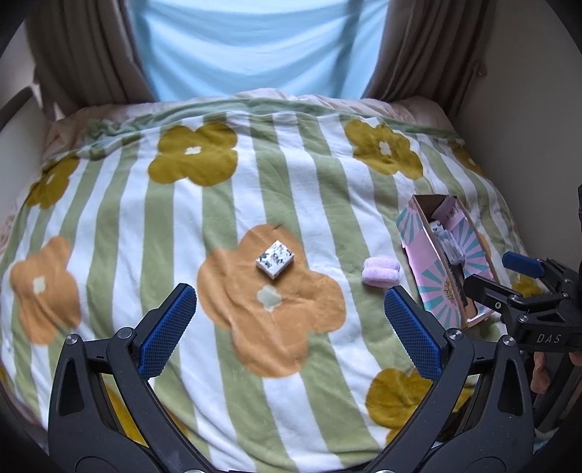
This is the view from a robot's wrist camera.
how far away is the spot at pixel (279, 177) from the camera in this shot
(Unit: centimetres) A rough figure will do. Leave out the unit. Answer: 53
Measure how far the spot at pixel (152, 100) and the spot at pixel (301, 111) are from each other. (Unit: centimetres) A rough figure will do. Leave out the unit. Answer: 63
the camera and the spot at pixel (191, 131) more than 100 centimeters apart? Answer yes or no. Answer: no
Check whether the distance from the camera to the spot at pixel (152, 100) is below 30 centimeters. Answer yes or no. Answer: no
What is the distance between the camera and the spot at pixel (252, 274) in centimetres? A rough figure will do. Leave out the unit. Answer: 42
